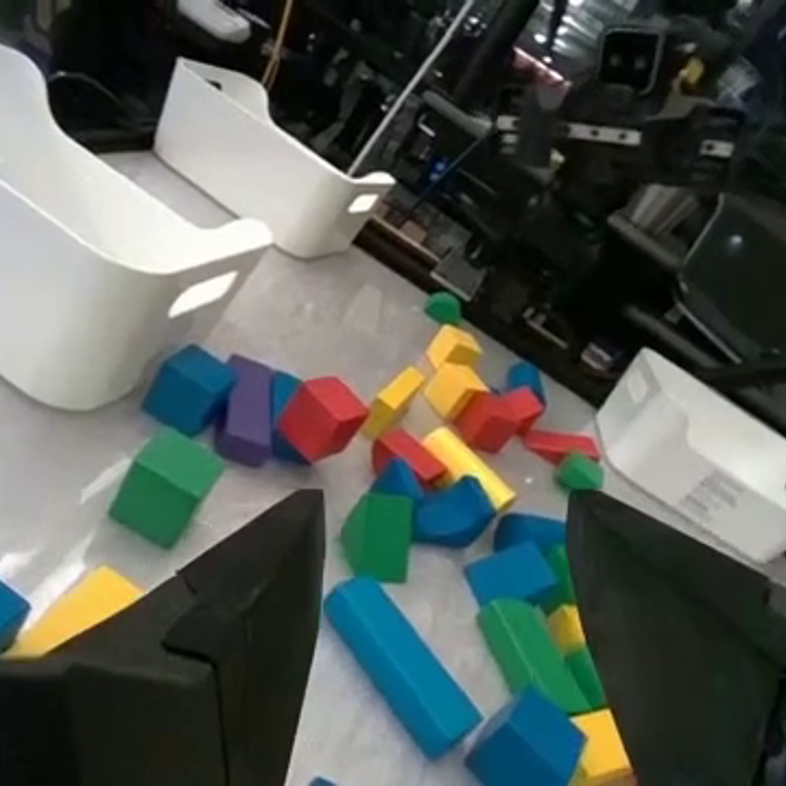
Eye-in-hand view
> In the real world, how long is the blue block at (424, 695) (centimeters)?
about 7.7 cm
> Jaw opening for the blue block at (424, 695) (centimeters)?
about 2.6 cm
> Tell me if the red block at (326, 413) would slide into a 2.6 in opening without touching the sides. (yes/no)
yes
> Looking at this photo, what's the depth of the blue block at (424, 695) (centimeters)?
about 27.8 cm
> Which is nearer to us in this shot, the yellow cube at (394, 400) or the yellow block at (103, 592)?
the yellow block
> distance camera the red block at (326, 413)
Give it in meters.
about 0.352 m
